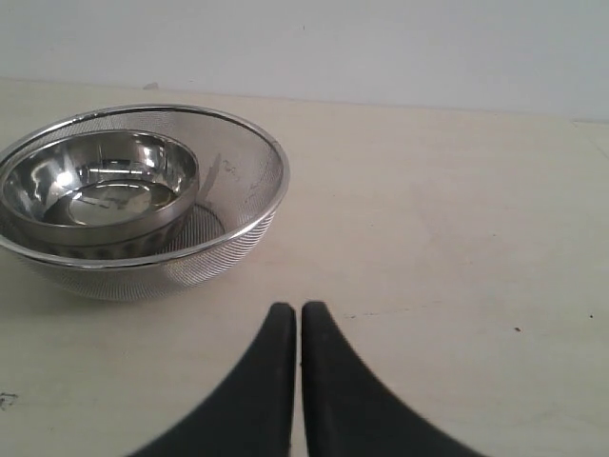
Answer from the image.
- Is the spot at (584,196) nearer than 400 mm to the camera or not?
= no
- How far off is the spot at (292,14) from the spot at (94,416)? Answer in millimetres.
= 505
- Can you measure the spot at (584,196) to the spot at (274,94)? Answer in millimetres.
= 405
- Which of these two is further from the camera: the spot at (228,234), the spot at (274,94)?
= spot at (274,94)
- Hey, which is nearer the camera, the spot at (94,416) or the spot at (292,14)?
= spot at (94,416)
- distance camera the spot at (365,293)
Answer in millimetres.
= 360
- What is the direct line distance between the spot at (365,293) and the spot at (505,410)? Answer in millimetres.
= 119
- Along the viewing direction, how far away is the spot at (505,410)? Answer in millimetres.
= 287
